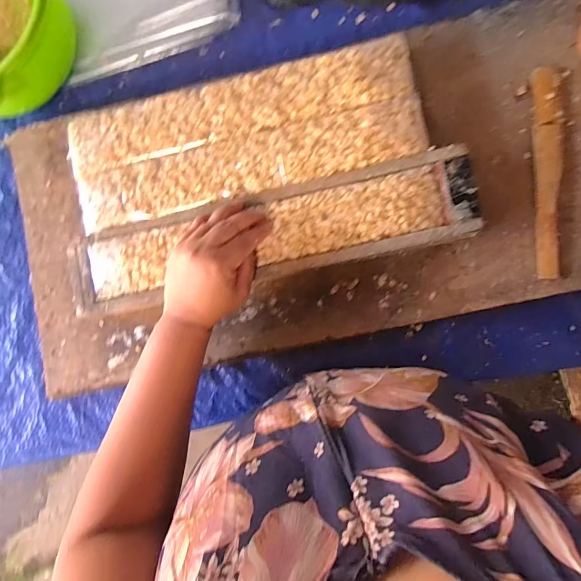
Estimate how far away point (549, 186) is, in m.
0.386
